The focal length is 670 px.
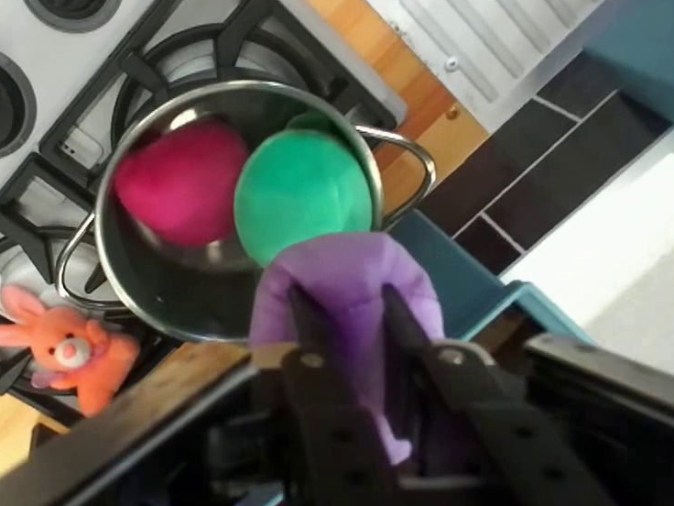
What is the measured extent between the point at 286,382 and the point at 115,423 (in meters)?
0.030

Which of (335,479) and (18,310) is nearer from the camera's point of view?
(335,479)

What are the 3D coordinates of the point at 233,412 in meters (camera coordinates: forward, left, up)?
(0.116, 0.018, -0.028)

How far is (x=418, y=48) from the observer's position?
0.366 m

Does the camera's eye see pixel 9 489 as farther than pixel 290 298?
No

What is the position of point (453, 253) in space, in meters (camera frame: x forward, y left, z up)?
(0.301, -0.050, 0.000)

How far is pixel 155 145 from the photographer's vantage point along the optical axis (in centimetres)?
28.8

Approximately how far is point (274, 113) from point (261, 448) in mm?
203

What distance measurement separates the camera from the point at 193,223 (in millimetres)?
301

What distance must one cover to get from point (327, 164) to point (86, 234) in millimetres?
138

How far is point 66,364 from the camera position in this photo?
33.9 cm

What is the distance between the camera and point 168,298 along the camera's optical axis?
31.1cm

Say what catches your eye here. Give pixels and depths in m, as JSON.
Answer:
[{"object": "orange plush bunny", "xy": [86, 352], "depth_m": 0.344}]

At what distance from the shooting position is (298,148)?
273 millimetres

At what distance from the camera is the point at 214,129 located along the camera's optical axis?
29.5 centimetres

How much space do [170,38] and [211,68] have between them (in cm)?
2.5

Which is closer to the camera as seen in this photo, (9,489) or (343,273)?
(9,489)

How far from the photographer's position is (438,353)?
0.442ft
